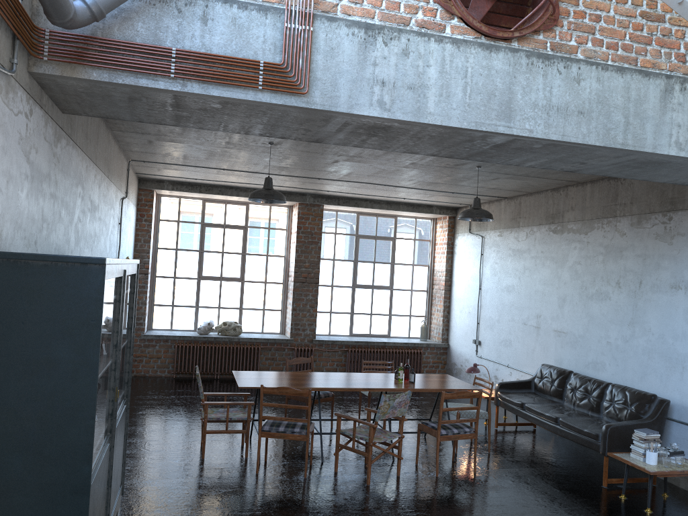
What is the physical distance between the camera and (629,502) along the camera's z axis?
6410 mm

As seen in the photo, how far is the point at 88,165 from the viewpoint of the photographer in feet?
19.9

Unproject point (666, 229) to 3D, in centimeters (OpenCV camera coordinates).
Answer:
(405, -36, 747)

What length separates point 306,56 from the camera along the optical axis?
4153 mm

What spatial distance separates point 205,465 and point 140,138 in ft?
13.9

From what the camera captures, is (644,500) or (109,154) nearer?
(644,500)

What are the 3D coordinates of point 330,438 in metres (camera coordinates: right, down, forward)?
(-0.19, 2.48, 8.19)

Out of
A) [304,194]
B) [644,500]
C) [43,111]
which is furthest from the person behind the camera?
[304,194]

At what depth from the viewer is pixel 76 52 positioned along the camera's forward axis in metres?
3.78

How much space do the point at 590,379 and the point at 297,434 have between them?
4.25 m

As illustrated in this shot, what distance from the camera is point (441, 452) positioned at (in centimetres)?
784

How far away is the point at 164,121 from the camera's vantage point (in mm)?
4835

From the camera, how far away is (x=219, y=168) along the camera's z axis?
32.6ft

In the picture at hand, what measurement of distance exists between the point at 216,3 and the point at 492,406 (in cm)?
894

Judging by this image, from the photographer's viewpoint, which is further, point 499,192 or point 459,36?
point 499,192

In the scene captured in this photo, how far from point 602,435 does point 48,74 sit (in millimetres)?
6627

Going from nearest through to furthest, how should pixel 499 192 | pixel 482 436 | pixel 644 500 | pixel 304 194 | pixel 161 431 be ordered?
pixel 644 500
pixel 161 431
pixel 482 436
pixel 499 192
pixel 304 194

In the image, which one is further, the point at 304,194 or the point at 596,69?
the point at 304,194

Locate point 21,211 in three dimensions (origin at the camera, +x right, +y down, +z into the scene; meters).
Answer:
(-2.05, -0.30, 3.79)

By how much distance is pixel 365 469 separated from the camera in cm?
696

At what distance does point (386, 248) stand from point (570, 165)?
8.40m

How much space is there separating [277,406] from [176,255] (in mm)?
6910

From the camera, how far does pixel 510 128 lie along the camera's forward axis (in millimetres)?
4548
